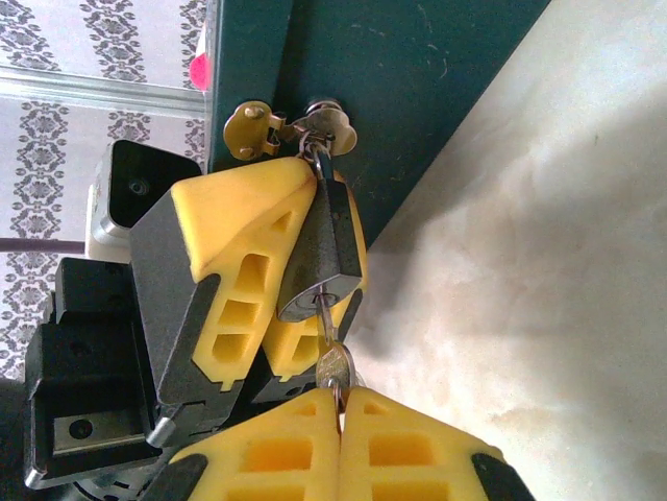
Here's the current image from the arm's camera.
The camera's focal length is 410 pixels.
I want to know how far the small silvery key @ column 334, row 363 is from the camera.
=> ~3.7 in
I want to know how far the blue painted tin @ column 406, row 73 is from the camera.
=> ~4.3 in
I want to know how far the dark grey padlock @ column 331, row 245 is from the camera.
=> ~3.9 in
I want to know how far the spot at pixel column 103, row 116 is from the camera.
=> ~29.3 in
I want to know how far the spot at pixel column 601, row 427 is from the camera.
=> ~3.3 in
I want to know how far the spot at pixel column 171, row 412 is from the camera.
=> ~4.5 in
